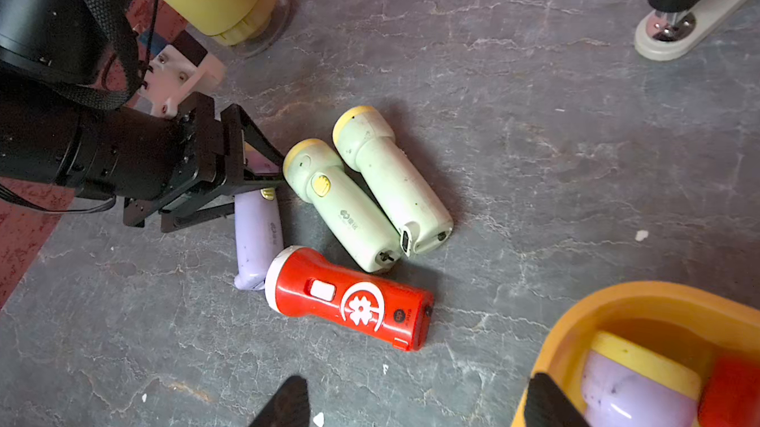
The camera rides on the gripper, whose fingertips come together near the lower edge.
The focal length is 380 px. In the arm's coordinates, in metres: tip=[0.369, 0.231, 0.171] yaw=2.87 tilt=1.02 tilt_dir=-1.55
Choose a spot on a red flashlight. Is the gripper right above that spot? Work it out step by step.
Red flashlight: pixel (385, 309)
Where the gripper would land: (527, 405)
Offset right in the picture ≈ -0.075 m
Offset up in the picture ≈ 0.050 m
Picture right, in the arm's axes = (cos(yaw), sin(yaw)) = (cos(2.87), sin(2.87)) = (-0.963, 0.268)
Picture up, in the arm's axes = (-sin(yaw), cos(yaw)) = (-0.268, -0.963)
Move = offset right × picture right + offset up × picture up = -0.075 × (-0.963, 0.268) + 0.050 × (-0.268, -0.963) = (0.059, -0.068) m
Target = tip + move = (0.369, 0.231) + (0.059, -0.068) = (0.428, 0.163) m
Distance to move = √(0.059² + (-0.068)²) = 0.090 m
Lined up (within 0.02 m)? 0.090 ≥ 0.02, so no
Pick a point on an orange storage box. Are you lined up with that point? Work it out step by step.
Orange storage box: pixel (686, 323)
Where the gripper would land: (527, 405)
Offset right in the picture ≈ 0.082 m
Offset up in the picture ≈ 0.031 m
Picture right, in the arm's axes = (cos(yaw), sin(yaw)) = (cos(2.87), sin(2.87)) = (-0.963, 0.268)
Picture up, in the arm's axes = (-sin(yaw), cos(yaw)) = (-0.268, -0.963)
Move = offset right × picture right + offset up × picture up = 0.082 × (-0.963, 0.268) + 0.031 × (-0.268, -0.963) = (-0.087, -0.008) m
Target = tip + move = (0.369, 0.231) + (-0.087, -0.008) = (0.282, 0.223) m
Distance to move = √((-0.087)² + (-0.008)²) = 0.087 m
Lined up (within 0.02 m)? 0.087 ≥ 0.02, so no
